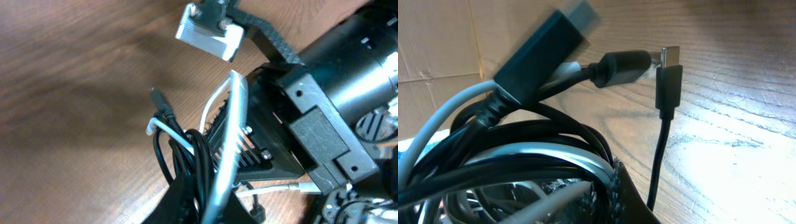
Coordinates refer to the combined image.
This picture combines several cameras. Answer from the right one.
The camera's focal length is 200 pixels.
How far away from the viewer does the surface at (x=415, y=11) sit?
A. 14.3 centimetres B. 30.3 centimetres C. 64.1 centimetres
C. 64.1 centimetres
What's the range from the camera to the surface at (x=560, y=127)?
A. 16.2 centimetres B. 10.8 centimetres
B. 10.8 centimetres
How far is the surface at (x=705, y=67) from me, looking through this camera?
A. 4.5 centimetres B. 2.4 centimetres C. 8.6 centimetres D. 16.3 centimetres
D. 16.3 centimetres
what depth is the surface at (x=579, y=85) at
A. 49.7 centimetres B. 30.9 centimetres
B. 30.9 centimetres
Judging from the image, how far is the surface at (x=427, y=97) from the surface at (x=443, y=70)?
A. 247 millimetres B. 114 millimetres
B. 114 millimetres
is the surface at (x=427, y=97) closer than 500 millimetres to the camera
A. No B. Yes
A. No
